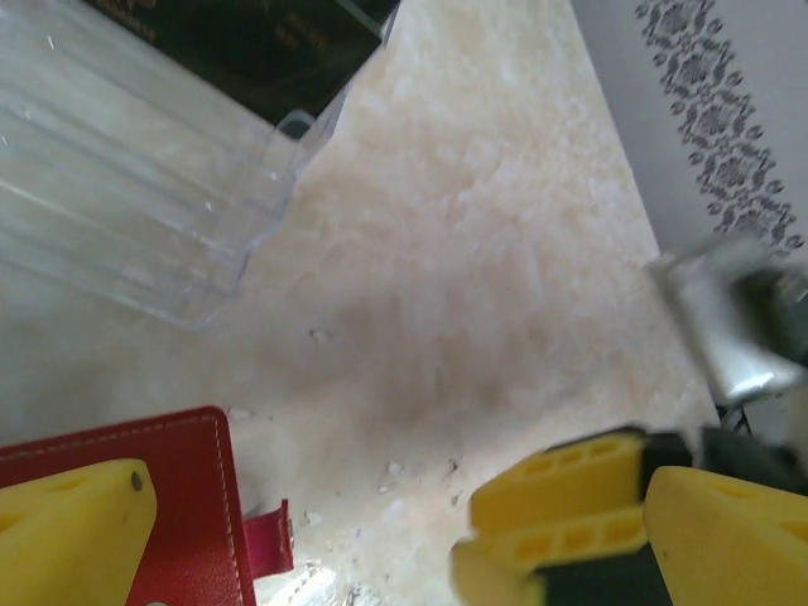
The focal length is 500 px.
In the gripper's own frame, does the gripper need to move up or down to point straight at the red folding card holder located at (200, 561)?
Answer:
down
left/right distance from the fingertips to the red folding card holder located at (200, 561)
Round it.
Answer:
left 3 inches
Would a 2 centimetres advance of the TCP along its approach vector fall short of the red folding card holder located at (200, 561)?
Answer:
yes
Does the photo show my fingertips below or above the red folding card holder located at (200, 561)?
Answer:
above
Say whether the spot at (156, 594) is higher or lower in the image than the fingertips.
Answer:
lower
